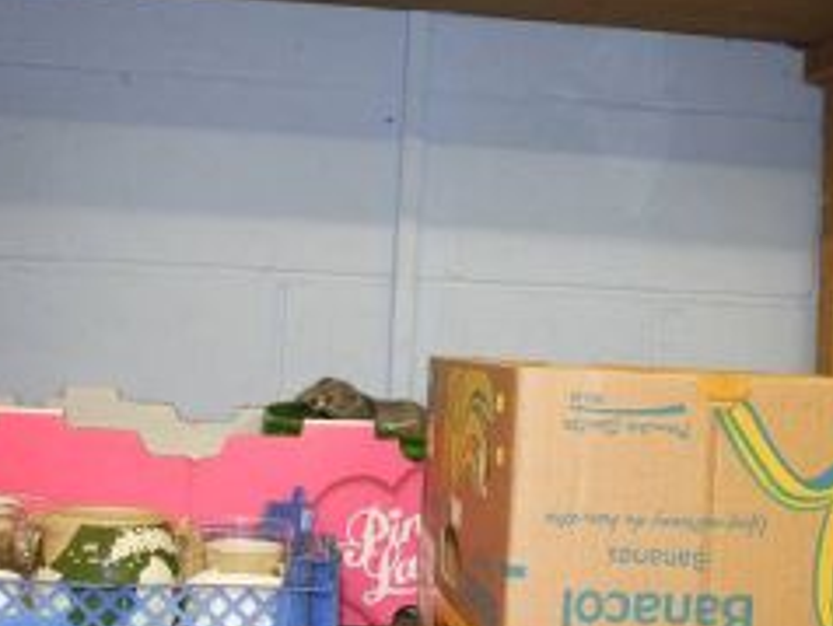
the green object in crate depth (from camera) = 103.8 centimeters
